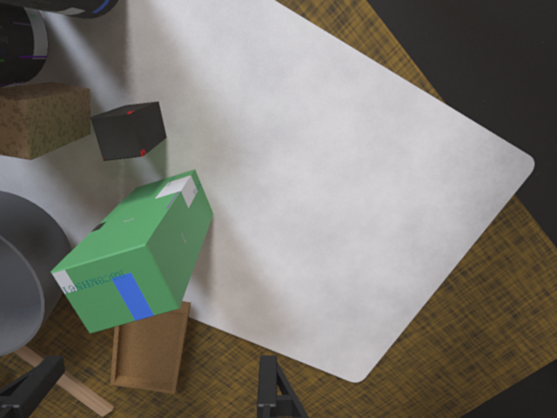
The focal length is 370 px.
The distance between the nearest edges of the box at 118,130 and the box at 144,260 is 3 centimeters.
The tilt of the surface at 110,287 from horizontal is 0°.
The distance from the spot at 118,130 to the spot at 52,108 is 4 centimeters.
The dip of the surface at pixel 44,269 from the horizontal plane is 86°.
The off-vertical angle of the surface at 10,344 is 3°.
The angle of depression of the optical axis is 68°.
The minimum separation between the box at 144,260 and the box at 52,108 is 5 centimeters.
